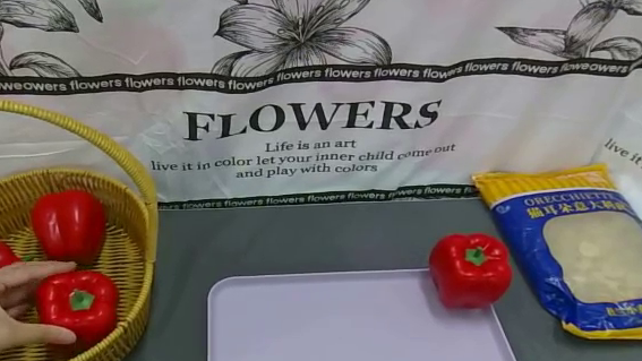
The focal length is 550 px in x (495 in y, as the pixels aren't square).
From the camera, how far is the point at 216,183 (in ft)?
2.23

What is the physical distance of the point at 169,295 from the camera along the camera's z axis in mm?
573

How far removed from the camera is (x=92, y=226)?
22.95 inches

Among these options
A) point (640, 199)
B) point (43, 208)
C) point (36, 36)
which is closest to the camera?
point (36, 36)

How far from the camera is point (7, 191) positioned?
58.8 cm

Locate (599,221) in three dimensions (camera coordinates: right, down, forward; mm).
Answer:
(330, 56, 689)

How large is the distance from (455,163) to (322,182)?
176 millimetres

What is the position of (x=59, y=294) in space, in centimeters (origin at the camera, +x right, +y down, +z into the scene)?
(-23.2, 11.2, 46.4)

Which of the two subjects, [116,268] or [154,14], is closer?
[154,14]

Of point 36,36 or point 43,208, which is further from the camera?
point 43,208

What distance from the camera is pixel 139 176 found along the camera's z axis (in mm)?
439

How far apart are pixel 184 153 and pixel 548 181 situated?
0.46 meters

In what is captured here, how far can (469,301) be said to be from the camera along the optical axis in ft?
1.86

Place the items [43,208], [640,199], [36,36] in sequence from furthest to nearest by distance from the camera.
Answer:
[640,199], [43,208], [36,36]

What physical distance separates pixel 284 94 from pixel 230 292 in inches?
9.83

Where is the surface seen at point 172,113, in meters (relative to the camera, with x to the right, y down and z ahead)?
(-0.166, -0.082, 0.600)

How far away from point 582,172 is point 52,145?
676 millimetres

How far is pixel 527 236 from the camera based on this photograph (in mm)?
666

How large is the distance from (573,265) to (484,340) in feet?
0.50

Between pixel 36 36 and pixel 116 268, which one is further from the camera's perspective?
pixel 116 268

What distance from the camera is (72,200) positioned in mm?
573

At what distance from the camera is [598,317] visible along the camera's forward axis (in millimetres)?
594

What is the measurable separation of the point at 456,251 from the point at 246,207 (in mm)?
274
